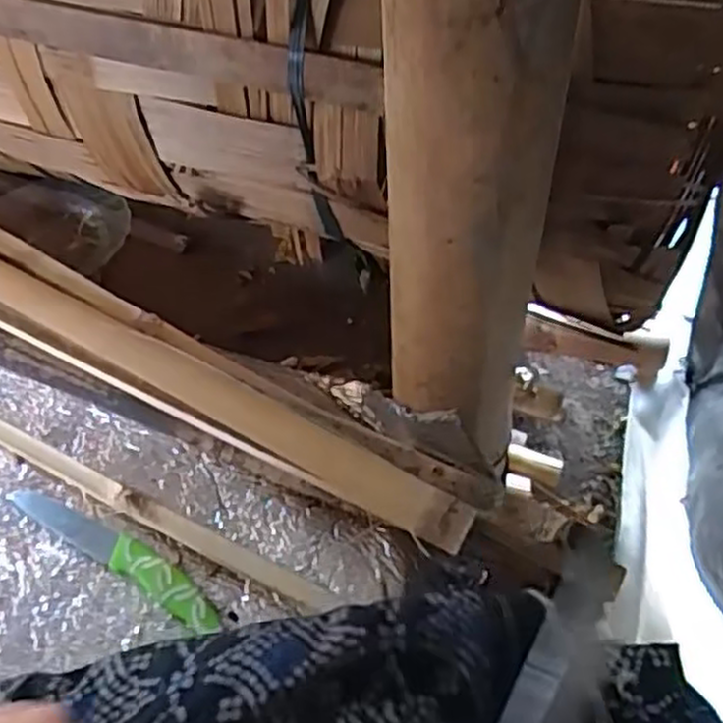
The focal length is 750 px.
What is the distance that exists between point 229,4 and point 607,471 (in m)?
0.985

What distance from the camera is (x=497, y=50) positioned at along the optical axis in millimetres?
284

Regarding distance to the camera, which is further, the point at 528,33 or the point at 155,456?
the point at 155,456

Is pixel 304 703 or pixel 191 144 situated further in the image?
pixel 191 144

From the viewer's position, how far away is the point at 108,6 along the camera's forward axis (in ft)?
1.453

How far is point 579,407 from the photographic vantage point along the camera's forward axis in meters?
1.261

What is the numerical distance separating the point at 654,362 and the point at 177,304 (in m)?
0.760

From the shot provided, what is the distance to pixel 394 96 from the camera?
325 millimetres

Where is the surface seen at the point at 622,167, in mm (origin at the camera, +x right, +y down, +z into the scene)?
(141, -106, 412)

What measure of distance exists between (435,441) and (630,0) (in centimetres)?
26.6

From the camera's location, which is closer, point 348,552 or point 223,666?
point 223,666

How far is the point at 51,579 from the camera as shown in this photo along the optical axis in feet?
1.522

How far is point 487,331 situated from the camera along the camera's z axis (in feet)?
1.312

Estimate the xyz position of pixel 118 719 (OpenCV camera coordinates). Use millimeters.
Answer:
(-95, 139, 295)

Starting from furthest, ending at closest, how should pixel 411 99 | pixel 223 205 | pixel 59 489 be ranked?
pixel 223 205 > pixel 59 489 > pixel 411 99

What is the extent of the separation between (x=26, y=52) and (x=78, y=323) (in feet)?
0.614

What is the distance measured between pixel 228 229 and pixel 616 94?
39.2 cm

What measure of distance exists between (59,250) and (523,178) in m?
0.458

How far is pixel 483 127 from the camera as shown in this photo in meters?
0.309

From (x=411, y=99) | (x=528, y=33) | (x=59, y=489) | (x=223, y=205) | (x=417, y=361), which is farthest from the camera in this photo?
(x=223, y=205)

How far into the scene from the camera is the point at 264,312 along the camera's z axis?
64.0 cm

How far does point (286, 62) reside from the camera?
427 mm

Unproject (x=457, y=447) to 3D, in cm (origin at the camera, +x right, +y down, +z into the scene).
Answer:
(5.8, 5.2, 47.0)
